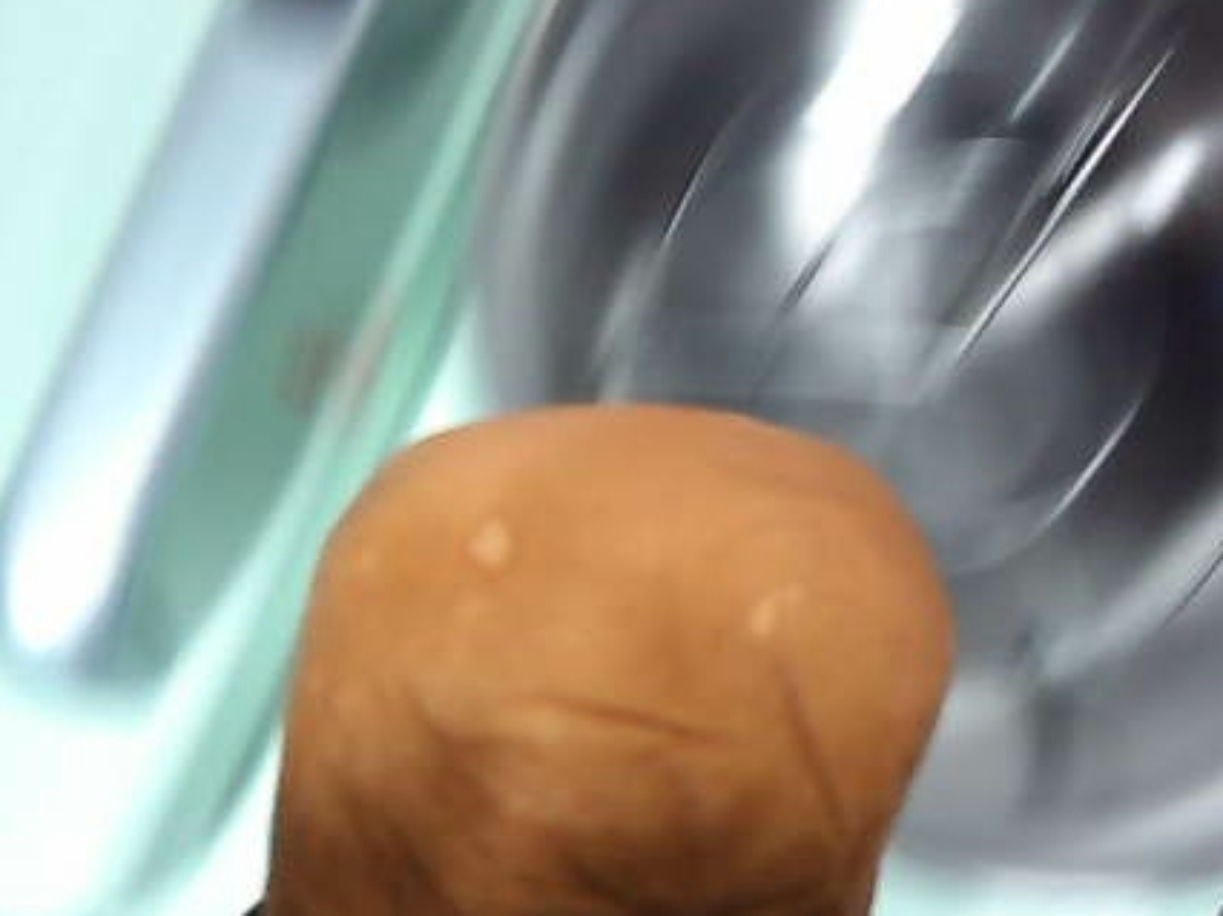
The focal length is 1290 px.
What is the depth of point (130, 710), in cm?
22.6
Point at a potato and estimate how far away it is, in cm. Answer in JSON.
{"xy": [604, 837], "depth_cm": 7.7}
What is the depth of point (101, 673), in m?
0.213
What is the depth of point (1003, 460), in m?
0.240
